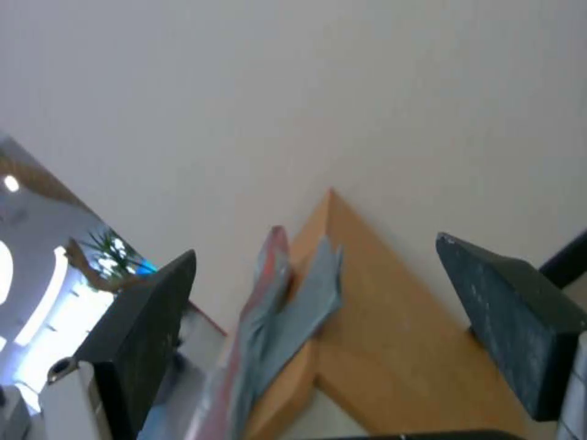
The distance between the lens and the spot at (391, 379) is 14.6 inches.
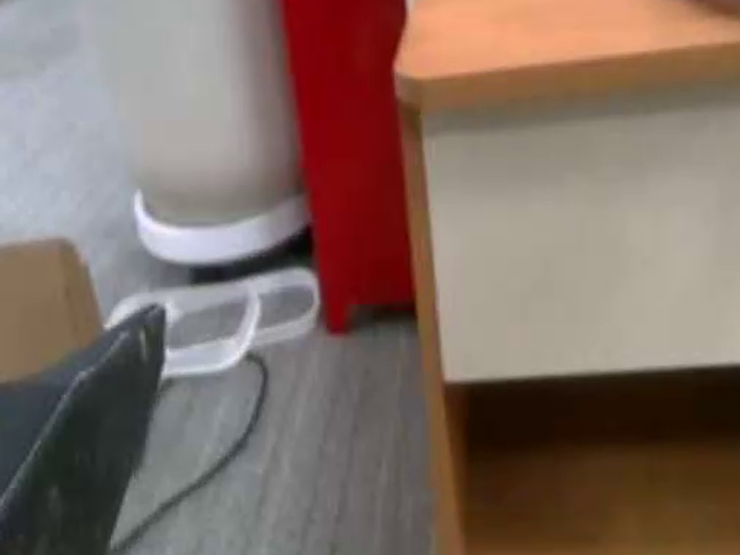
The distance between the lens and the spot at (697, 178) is 15.5 inches.
